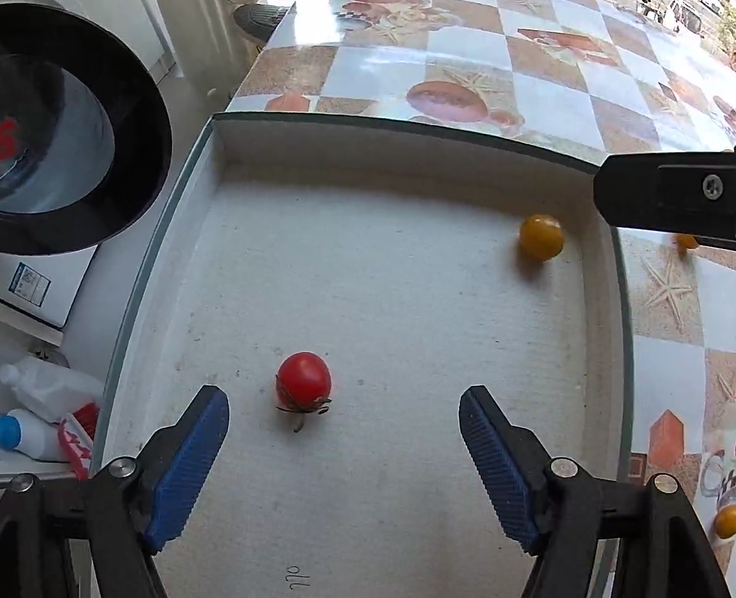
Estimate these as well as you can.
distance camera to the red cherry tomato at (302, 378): 13.8 cm
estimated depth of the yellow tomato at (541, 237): 16.8 cm
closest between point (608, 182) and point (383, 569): point (608, 182)
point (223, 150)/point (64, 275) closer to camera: point (223, 150)
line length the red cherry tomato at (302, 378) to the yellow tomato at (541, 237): 12.6 cm
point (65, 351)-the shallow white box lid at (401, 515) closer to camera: the shallow white box lid at (401, 515)
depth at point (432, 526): 13.6 cm
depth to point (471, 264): 17.7 cm
